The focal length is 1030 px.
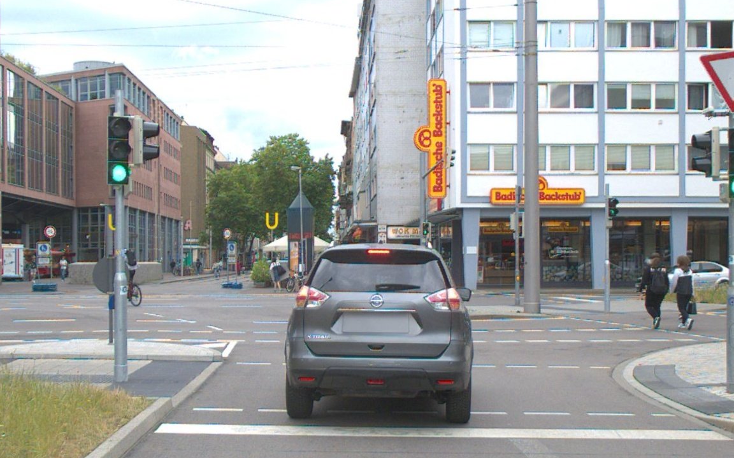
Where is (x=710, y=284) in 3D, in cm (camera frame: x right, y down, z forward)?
(1208, 187, 3627)

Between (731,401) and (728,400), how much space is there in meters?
0.12

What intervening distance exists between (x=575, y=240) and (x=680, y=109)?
29.0 ft

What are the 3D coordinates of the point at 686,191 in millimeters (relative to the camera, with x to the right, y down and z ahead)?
(15285, -1731, 49571)

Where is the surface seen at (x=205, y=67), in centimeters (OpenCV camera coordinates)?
(-479, -456, 3063)

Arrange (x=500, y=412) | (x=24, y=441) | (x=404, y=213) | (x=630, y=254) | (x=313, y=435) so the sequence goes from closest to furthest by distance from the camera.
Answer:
(x=24, y=441), (x=313, y=435), (x=500, y=412), (x=630, y=254), (x=404, y=213)

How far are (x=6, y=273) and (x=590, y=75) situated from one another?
44.6m

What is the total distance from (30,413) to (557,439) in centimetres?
450

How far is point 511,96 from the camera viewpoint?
4946cm

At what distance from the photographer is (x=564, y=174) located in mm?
49345

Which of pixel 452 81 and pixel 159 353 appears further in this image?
pixel 452 81

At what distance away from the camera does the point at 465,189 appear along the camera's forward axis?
49.1 m

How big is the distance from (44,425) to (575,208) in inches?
1728

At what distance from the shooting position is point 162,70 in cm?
3061

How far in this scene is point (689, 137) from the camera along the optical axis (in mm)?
49597

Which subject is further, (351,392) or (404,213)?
(404,213)

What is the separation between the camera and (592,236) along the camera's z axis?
163ft

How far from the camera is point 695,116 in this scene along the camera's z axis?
49.6 m

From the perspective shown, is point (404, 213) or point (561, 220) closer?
point (561, 220)

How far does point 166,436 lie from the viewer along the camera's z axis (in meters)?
8.96

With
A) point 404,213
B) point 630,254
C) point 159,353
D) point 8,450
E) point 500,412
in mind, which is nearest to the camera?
point 8,450

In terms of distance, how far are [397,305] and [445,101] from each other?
43.0 meters

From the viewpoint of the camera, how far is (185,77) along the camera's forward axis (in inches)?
1238
